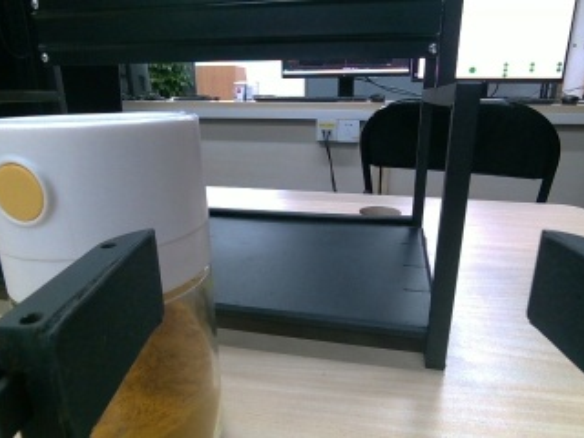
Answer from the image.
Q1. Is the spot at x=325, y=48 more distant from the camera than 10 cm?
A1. Yes

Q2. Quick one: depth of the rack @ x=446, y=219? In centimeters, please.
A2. Somewhere near 17.4 cm.

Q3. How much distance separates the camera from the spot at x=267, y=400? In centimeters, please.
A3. Approximately 18.2 cm.

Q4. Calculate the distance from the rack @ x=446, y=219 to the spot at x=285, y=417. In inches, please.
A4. Close to 4.4 in.

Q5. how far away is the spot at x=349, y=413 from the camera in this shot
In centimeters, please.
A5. 17.4 cm, roughly.

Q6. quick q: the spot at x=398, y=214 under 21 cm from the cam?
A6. No

